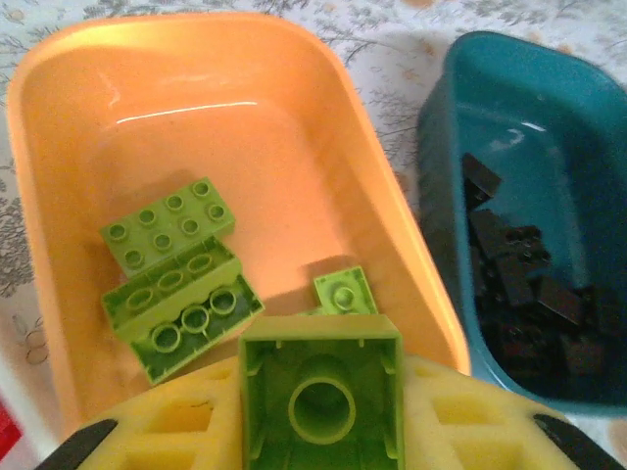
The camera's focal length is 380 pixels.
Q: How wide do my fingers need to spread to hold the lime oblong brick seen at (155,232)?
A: 3.0 centimeters
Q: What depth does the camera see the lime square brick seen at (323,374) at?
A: 7.3 centimeters
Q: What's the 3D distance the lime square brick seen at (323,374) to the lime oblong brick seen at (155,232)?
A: 15.5 centimeters
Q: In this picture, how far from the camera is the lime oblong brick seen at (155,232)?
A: 19.9 centimeters
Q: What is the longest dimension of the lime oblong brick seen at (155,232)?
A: 6.3 centimeters
